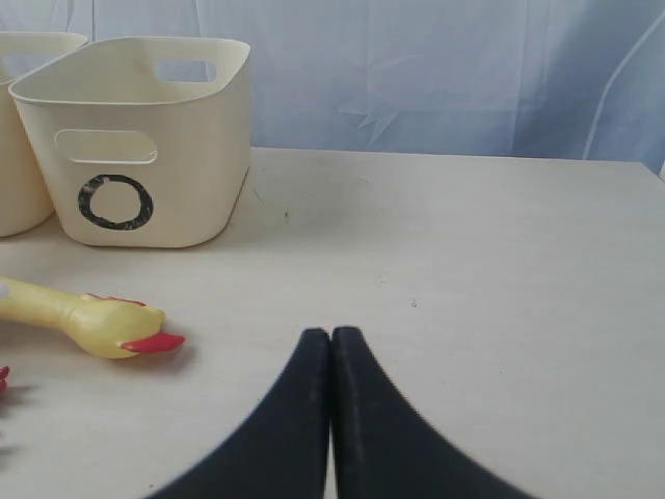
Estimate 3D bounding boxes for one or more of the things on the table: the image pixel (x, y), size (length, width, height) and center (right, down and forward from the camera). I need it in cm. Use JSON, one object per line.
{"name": "red object", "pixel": [161, 341], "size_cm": [3.7, 1.1, 2.5], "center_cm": [-12.3, 7.1, 36.2]}

